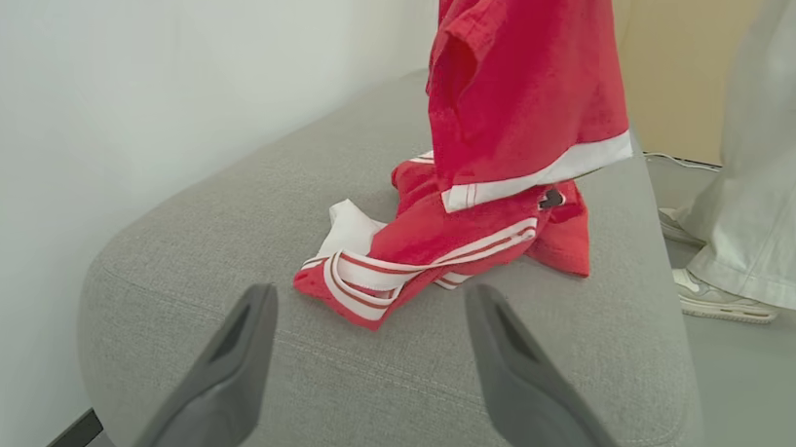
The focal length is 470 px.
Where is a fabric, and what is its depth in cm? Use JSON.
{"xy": [435, 247], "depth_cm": 33.3}
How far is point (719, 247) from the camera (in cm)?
90.8
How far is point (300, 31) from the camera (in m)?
0.795
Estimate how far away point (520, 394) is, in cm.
8.4
